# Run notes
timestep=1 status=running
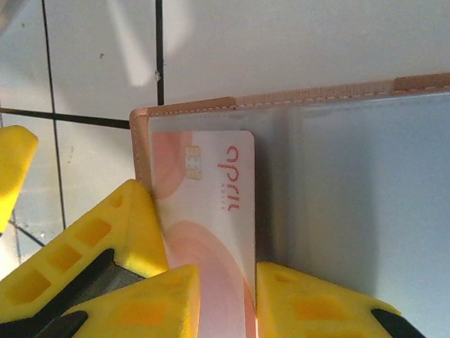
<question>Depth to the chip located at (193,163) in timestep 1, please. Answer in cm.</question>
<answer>10.1 cm</answer>
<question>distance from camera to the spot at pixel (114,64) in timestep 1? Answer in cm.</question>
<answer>13.7 cm</answer>
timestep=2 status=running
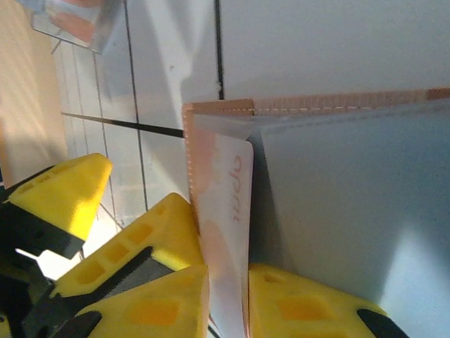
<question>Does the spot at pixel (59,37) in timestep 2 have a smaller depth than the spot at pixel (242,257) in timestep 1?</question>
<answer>no</answer>
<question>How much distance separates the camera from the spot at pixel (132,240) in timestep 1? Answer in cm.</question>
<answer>9.7 cm</answer>
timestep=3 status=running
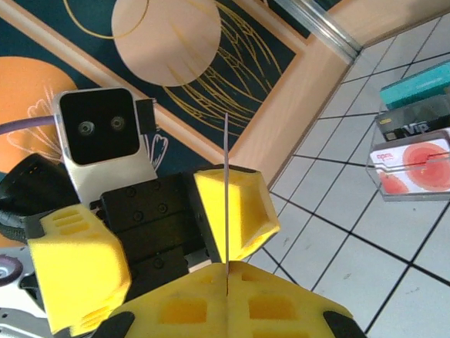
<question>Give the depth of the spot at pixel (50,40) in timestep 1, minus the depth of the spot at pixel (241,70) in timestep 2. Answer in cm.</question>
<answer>6.9 cm</answer>
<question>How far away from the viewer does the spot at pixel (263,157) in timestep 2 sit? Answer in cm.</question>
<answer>8.8 cm</answer>
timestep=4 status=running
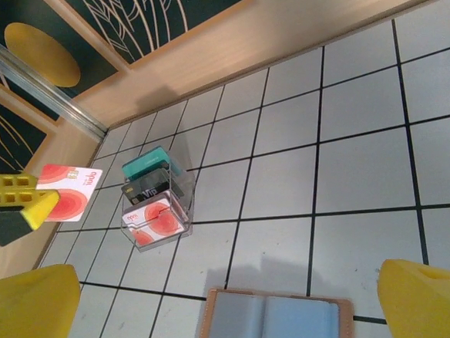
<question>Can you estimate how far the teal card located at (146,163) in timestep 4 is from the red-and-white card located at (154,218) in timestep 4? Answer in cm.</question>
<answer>8.9 cm</answer>
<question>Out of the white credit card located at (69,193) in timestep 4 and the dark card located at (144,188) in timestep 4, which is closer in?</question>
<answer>the white credit card</answer>
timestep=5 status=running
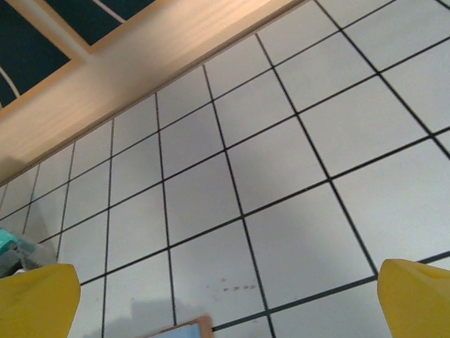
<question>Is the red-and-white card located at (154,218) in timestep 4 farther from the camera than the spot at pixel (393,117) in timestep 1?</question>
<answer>yes</answer>
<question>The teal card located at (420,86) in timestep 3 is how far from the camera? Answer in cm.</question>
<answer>33.8 cm</answer>
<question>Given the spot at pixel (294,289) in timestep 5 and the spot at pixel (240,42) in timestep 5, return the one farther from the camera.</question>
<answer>the spot at pixel (240,42) in timestep 5</answer>
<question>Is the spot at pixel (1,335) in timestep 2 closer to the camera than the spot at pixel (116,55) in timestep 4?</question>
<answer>yes</answer>
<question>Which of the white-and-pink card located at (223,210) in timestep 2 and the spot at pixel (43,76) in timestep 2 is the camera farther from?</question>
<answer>the spot at pixel (43,76) in timestep 2</answer>
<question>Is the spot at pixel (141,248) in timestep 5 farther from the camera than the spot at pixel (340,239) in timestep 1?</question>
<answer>yes</answer>
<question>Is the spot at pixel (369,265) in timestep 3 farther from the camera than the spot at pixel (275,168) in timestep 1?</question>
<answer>yes</answer>
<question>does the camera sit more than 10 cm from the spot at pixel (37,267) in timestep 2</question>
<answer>yes</answer>
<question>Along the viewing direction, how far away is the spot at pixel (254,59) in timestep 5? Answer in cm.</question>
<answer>45.9 cm</answer>
